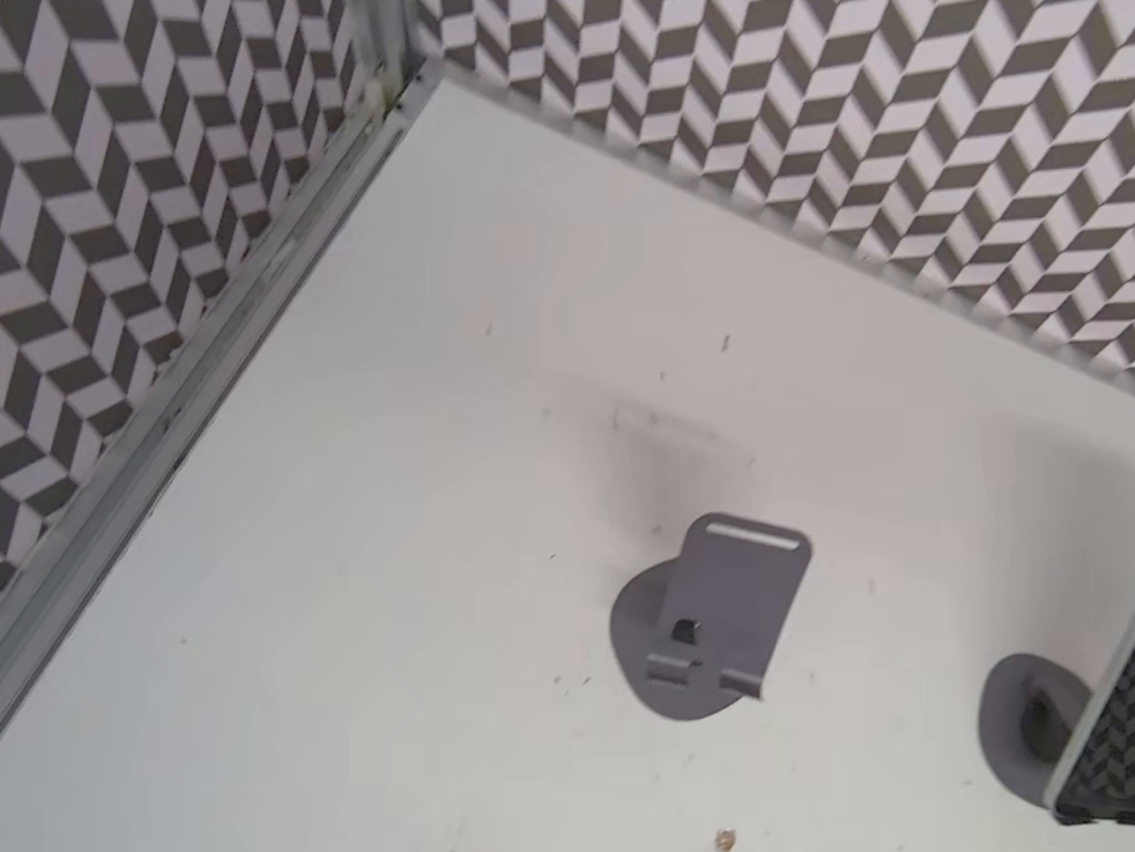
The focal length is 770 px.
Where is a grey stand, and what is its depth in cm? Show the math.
Position in the image: (1037, 697)
Edges: (999, 779), (1050, 662)
Span in pixels = √((1050 - 999)² + (779 - 662)²) = 128 px
Actual span ≈ 7.7 cm
Distance from the camera = focal length × actual span / span in pixels = 770 × 7.7 / 128 = 46.3 cm
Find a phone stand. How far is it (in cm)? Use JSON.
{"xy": [697, 615], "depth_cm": 38.9}
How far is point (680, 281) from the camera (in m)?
0.528
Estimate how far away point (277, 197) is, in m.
0.514
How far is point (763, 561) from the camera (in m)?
0.357
